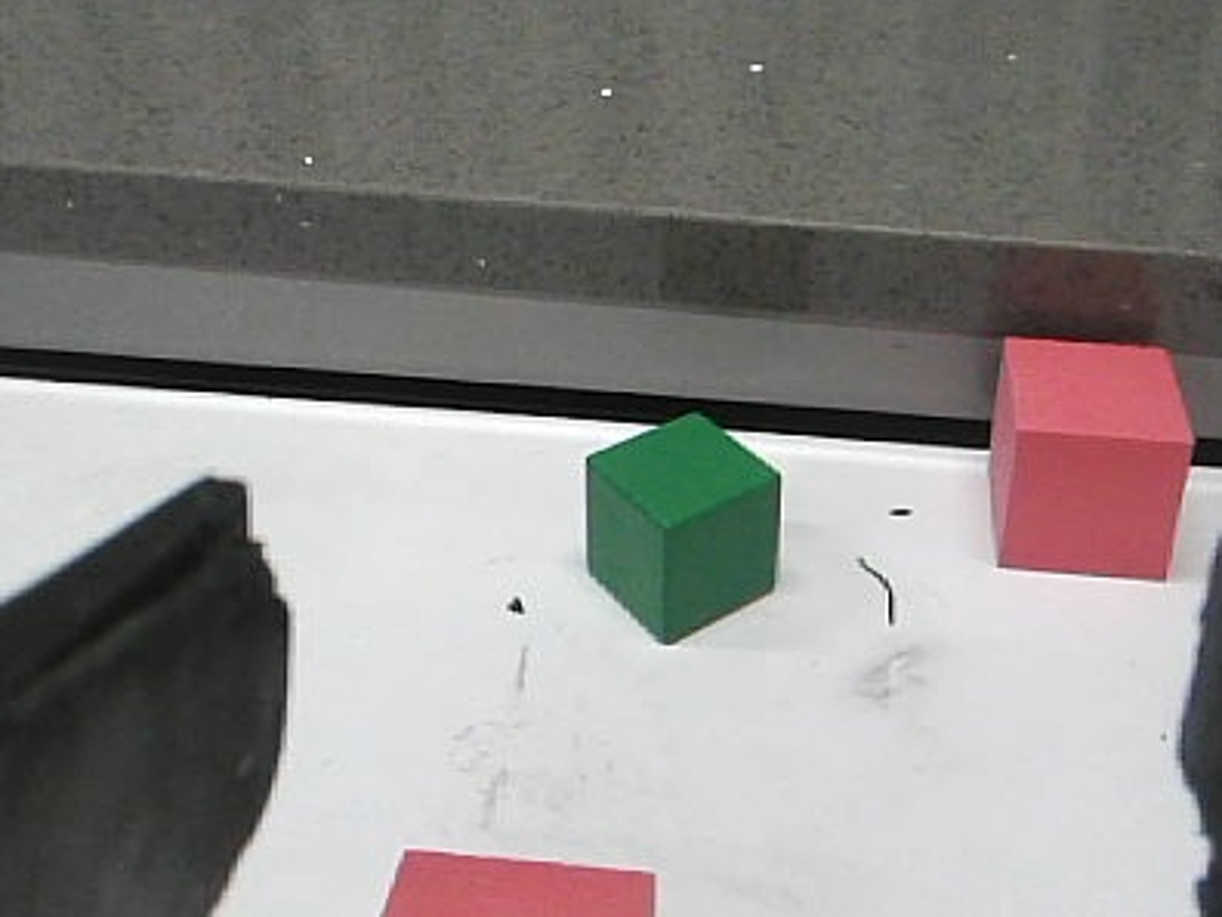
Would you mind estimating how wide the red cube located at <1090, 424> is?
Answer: 6.8 centimeters
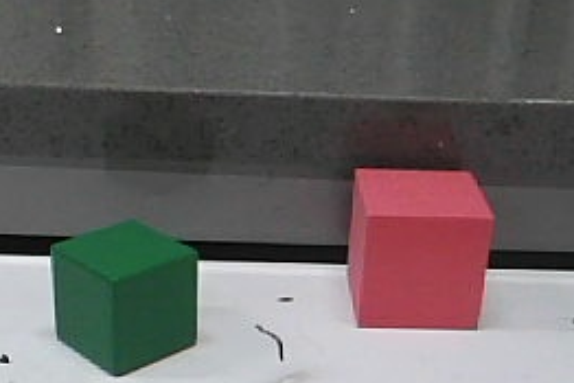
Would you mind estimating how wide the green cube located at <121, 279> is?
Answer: 6.4 centimeters
